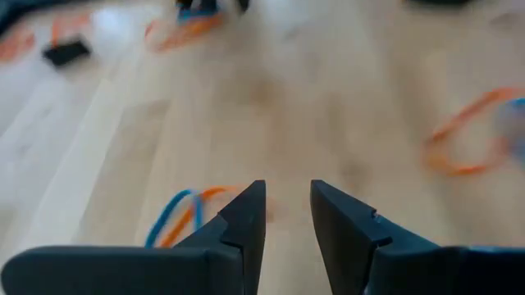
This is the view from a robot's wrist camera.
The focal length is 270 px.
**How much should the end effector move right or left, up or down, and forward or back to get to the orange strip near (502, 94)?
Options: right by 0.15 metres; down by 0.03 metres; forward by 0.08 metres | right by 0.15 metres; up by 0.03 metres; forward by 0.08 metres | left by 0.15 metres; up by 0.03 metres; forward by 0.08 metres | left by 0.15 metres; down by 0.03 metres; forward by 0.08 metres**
right by 0.15 metres; up by 0.03 metres; forward by 0.08 metres

